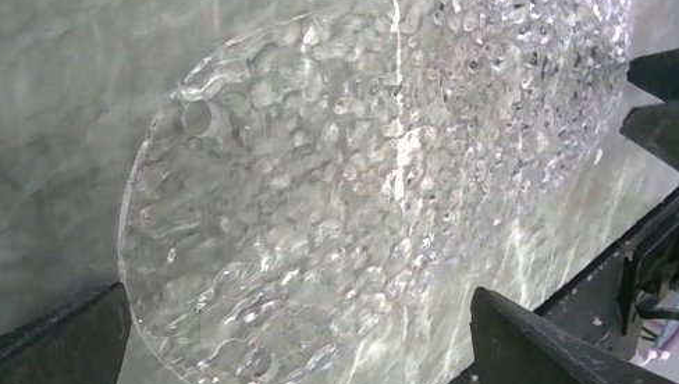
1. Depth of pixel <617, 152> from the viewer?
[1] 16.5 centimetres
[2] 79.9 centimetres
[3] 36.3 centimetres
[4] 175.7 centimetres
[3] 36.3 centimetres
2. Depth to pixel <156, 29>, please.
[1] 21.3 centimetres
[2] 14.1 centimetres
[2] 14.1 centimetres
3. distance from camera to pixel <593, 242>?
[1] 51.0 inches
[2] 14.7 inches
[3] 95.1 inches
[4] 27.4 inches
[2] 14.7 inches
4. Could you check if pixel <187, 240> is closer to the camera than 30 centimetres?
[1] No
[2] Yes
[2] Yes
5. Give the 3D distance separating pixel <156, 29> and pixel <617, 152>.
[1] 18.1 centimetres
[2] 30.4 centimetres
[2] 30.4 centimetres
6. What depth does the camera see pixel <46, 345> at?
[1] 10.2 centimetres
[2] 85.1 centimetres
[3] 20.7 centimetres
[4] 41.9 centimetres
[1] 10.2 centimetres
